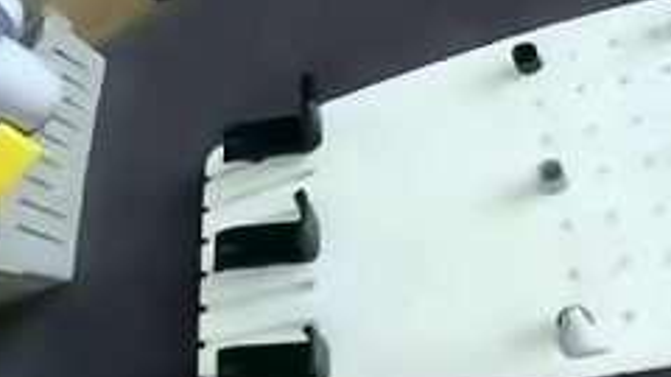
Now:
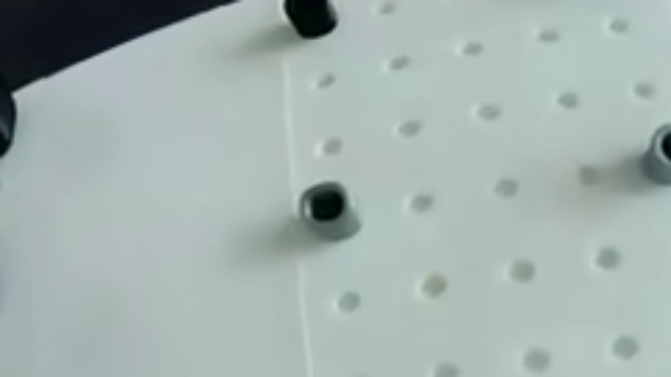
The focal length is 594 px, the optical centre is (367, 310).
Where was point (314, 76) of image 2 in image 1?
[532, 98]
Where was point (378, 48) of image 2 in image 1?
[569, 80]
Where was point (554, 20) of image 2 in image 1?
[669, 59]
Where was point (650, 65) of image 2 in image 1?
out of view
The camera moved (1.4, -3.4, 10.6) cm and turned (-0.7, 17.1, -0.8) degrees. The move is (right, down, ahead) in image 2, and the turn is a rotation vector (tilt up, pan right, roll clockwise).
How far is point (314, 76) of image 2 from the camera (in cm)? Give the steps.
In image 1: (532, 98)
Lens distortion: too large to triangulate
Depth ≈ 15.2 cm
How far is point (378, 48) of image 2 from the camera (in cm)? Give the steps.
In image 1: (569, 80)
Lens distortion: too large to triangulate
Depth ≈ 14.9 cm
